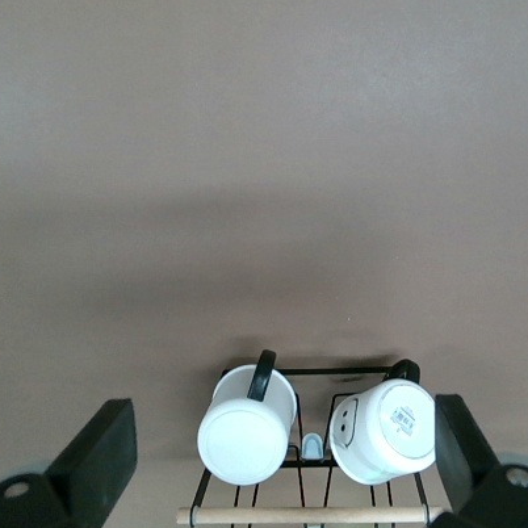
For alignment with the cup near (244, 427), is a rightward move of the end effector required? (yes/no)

No.

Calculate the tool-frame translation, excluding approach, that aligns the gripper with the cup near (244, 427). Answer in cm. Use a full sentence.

The alignment correction needed for the cup near (244, 427) in the tool frame is 5.7 cm to the left and 17.2 cm down.

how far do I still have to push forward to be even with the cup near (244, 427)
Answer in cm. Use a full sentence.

For the fingertips to be even with the cup near (244, 427), the arm must advance 29.9 cm.

